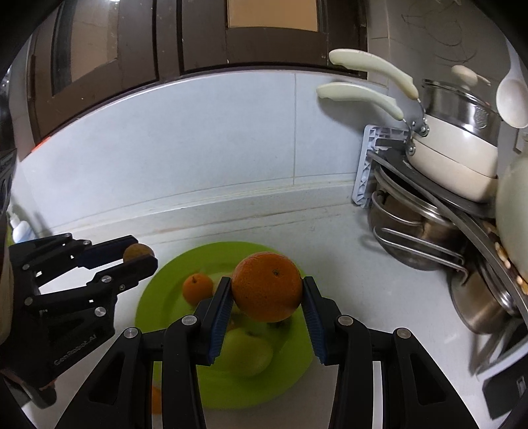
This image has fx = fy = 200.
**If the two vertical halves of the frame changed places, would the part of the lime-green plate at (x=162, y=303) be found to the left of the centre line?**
no

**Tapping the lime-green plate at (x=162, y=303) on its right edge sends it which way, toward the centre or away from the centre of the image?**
away from the centre

